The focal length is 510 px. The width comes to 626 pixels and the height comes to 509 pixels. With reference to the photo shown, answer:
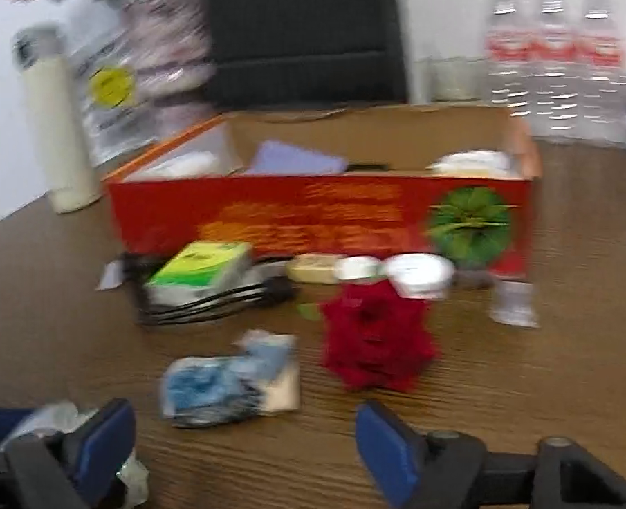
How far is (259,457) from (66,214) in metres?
0.47

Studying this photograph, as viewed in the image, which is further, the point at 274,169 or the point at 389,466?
the point at 274,169

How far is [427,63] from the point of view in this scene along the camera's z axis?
0.66 meters

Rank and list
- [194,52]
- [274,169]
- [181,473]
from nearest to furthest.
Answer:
[181,473] < [274,169] < [194,52]

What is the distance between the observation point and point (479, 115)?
49.5 centimetres

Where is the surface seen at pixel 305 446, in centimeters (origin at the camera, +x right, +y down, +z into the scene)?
(-0.2, 8.5, 21.9)

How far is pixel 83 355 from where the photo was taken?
29.8 centimetres

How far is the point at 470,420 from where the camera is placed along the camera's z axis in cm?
22.1

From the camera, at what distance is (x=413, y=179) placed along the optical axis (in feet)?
1.04

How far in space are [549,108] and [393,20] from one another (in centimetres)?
23.4

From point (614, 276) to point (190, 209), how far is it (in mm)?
315

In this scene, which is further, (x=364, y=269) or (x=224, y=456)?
(x=364, y=269)

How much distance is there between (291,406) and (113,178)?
26.0 cm

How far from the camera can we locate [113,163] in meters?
0.77

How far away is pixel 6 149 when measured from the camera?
1039 millimetres

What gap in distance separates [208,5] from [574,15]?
0.48 metres

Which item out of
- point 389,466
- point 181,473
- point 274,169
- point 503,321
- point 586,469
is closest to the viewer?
point 586,469

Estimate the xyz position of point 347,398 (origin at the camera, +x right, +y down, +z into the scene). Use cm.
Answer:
(1.8, 7.0, 24.5)

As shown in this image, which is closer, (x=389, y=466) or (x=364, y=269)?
(x=389, y=466)

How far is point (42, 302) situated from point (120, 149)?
0.53 m

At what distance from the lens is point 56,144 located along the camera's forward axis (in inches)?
21.27

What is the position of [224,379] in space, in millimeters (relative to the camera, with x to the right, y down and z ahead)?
(-42, 60, 241)

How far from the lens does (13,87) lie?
0.94m
